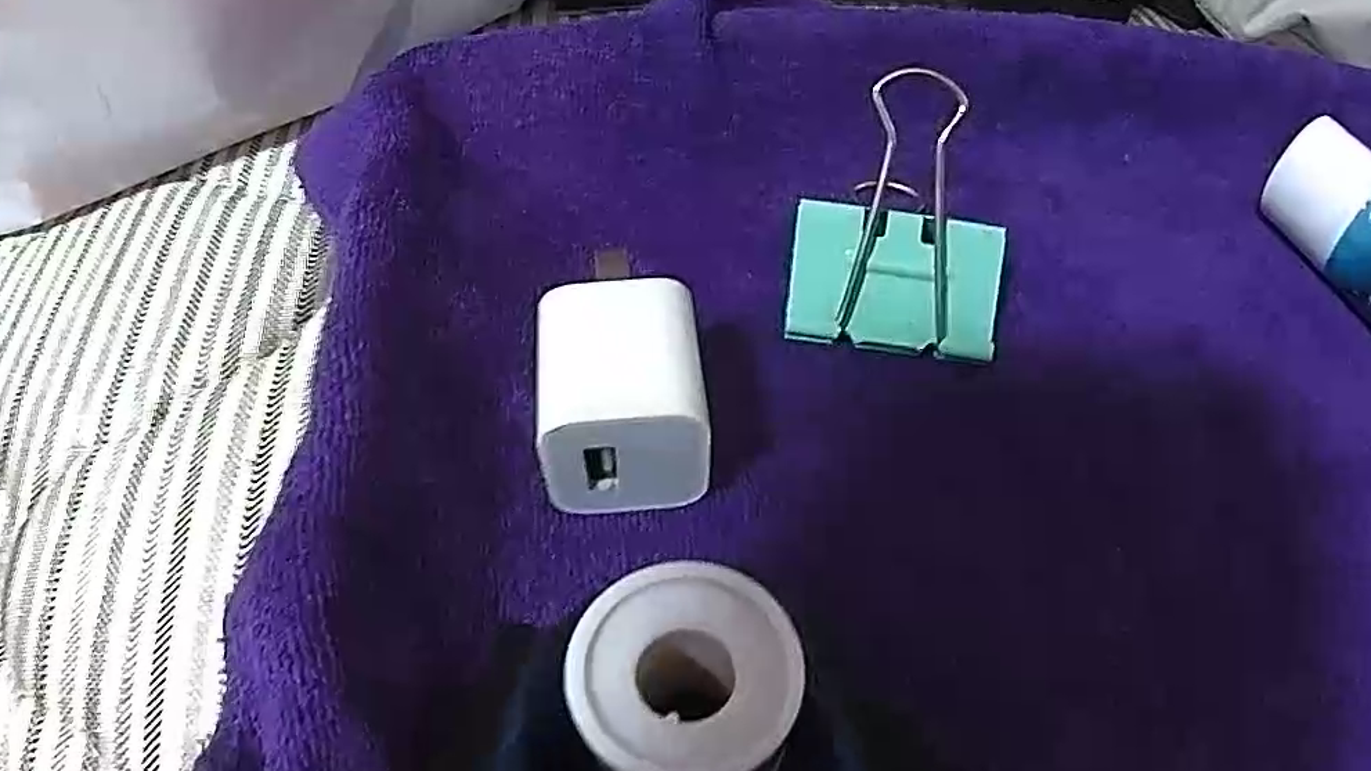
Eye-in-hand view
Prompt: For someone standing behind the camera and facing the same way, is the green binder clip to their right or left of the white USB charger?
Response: right

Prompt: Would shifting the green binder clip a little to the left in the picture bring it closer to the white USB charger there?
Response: yes

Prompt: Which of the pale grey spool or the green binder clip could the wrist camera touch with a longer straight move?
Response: the green binder clip

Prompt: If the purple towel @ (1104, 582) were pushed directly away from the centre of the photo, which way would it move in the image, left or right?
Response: right

